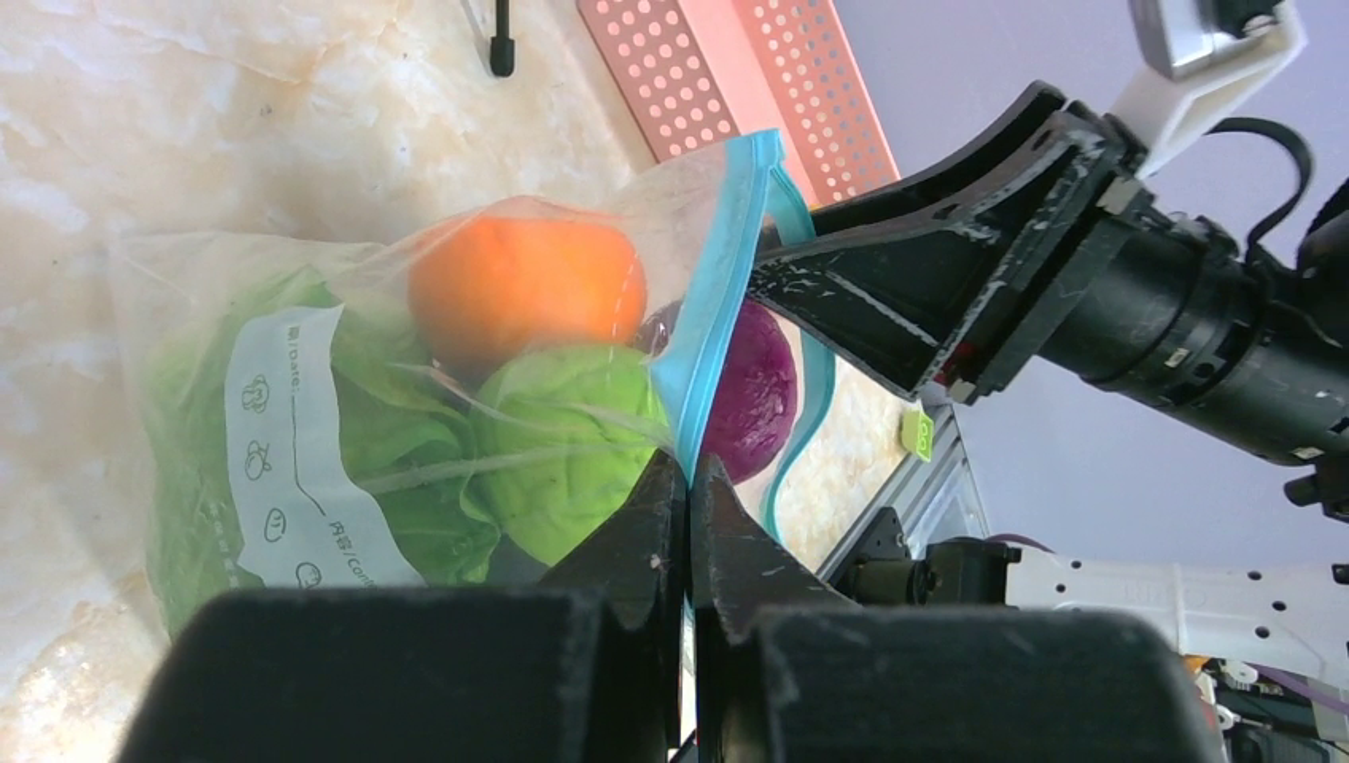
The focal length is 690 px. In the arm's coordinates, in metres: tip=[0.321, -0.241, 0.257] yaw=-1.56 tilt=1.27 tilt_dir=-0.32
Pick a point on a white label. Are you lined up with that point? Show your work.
White label: pixel (301, 496)
Where the gripper would land if lowered vertically: (309, 518)
Error right in the picture ≈ -0.045 m
Error up in the picture ≈ -0.003 m
Picture right, in the arm's axes = (cos(yaw), sin(yaw)) = (cos(-1.56), sin(-1.56)) = (0.011, -1.000)
Picture up, in the arm's axes = (-sin(yaw), cos(yaw)) = (1.000, 0.011)
Move = error right · picture right + error up · picture up = -0.045 · (0.011, -1.000) + (-0.003) · (1.000, 0.011) = (-0.003, 0.045) m
Goal = tip + move = (0.321, -0.241) + (-0.003, 0.045) = (0.318, -0.196) m
Distance to move = √((-0.003)² + 0.045²) = 0.045 m
Lined up (within 0.02 m)? 0.045 ≥ 0.02, so no
